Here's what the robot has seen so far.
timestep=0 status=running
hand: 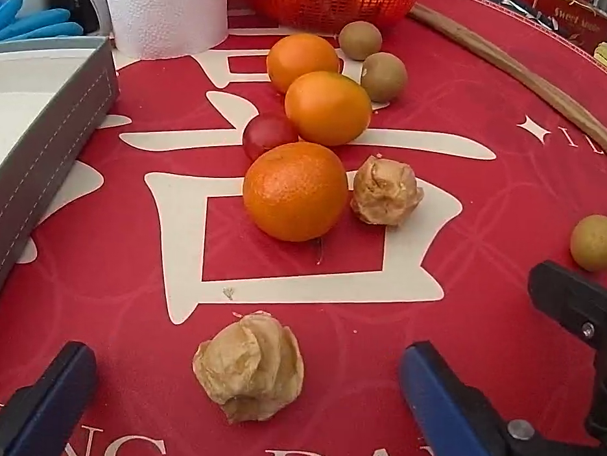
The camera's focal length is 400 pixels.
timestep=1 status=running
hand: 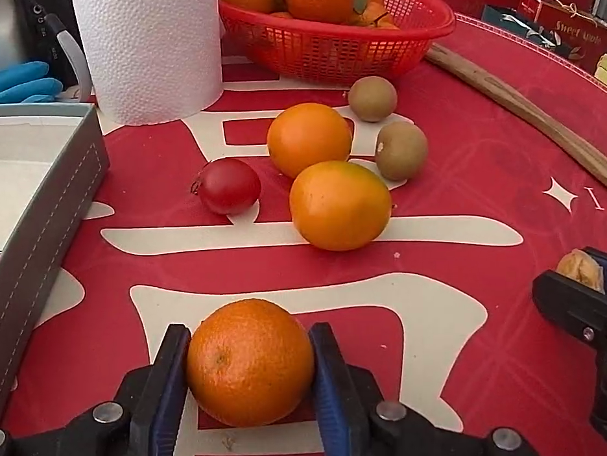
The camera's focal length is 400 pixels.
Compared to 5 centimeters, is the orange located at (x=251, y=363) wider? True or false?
false
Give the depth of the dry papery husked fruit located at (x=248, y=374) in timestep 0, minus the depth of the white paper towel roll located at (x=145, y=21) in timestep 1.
-7.6 centimeters
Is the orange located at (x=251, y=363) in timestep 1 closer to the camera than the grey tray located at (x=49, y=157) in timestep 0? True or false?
true
